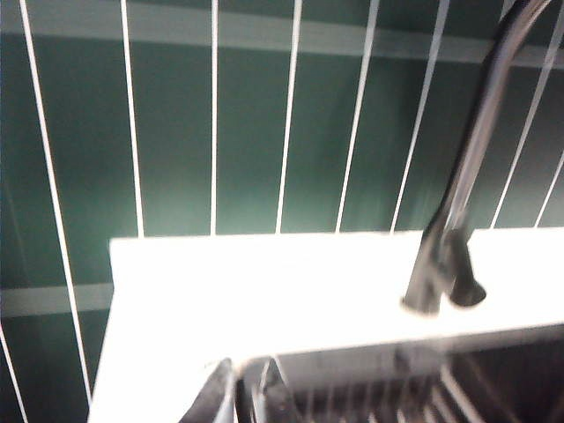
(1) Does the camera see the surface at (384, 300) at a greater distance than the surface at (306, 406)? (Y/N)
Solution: Y
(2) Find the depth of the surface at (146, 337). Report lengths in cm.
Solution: 40.9
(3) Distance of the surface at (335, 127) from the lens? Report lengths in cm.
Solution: 44.6
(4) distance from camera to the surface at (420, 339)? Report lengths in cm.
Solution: 43.0
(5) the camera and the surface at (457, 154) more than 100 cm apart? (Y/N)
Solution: N
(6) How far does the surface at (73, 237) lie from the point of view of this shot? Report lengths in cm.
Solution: 42.9
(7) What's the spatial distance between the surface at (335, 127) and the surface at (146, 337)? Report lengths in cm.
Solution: 29.8
